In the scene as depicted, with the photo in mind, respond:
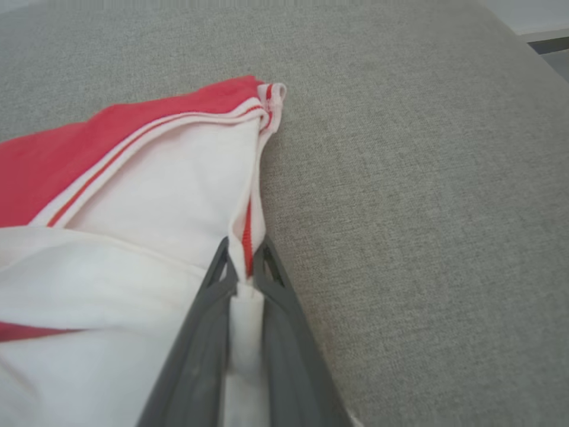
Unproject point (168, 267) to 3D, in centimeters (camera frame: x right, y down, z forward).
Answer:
(-4.7, 2.2, 11.3)

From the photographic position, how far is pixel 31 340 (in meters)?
0.102

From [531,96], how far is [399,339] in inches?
5.99

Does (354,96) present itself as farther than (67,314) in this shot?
Yes

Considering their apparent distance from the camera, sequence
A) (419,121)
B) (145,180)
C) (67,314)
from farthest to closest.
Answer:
1. (419,121)
2. (145,180)
3. (67,314)

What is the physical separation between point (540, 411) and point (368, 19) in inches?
8.80

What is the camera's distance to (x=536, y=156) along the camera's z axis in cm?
14.5

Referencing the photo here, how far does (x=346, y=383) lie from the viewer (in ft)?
0.327

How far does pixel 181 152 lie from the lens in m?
0.137

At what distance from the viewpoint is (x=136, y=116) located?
14.7 centimetres

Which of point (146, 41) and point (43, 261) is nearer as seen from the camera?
point (43, 261)

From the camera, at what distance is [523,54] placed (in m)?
0.187

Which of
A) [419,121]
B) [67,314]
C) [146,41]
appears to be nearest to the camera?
[67,314]

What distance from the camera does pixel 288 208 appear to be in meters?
0.130

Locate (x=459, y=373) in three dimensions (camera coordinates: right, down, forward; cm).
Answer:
(6.1, 5.6, 10.1)

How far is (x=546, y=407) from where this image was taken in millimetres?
96

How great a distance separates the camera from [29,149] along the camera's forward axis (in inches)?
5.51

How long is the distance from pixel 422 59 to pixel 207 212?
0.510ft

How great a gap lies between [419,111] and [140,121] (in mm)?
143

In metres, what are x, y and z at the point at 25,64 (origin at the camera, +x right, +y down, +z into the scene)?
(-0.174, -0.101, 0.181)

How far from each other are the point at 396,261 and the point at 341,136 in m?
0.067

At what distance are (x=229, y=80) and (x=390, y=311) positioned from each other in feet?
0.451
